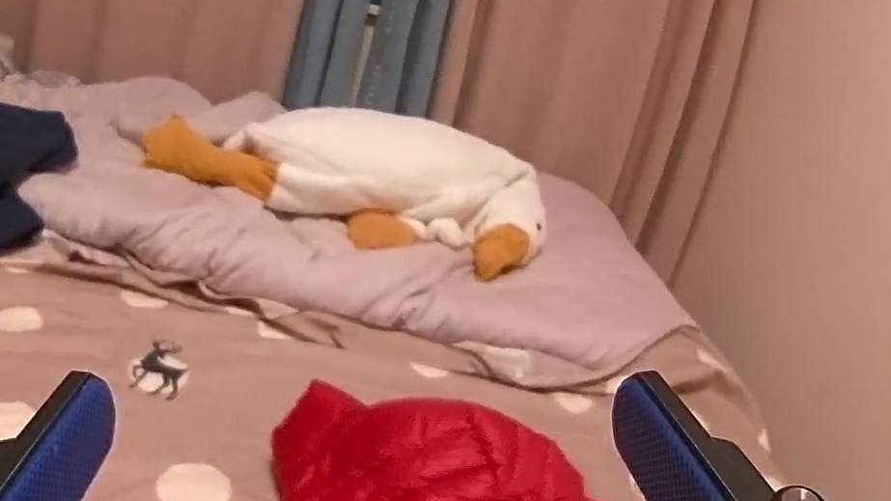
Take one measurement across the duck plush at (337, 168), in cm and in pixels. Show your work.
True size ≈ 72.8 cm
Edges: (163, 122), (545, 223)
Size in pixels = sqrt((545 - 163)^2 + (223 - 122)^2) = 395 px
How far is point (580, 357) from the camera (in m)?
0.80
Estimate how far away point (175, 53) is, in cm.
153.9
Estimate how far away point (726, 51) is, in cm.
144.2
